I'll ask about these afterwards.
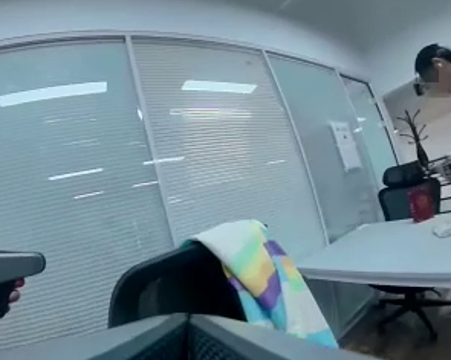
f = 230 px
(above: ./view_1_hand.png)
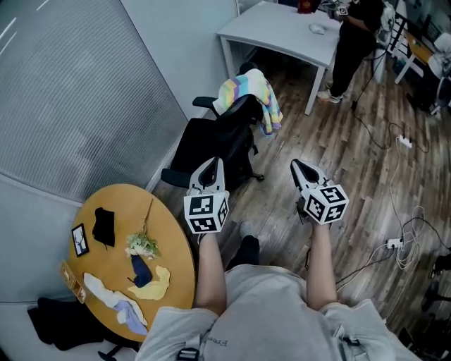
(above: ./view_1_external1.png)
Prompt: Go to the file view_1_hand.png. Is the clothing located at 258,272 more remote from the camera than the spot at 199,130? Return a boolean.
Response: false

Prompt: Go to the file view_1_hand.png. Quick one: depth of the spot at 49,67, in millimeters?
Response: 944 mm

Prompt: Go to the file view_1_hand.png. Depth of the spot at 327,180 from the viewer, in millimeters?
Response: 1758 mm

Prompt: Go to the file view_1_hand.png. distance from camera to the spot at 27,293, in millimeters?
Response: 676 mm

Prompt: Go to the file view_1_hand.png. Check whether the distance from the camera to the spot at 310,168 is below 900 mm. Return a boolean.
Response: false

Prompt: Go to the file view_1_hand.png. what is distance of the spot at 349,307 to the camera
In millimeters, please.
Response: 1589 mm

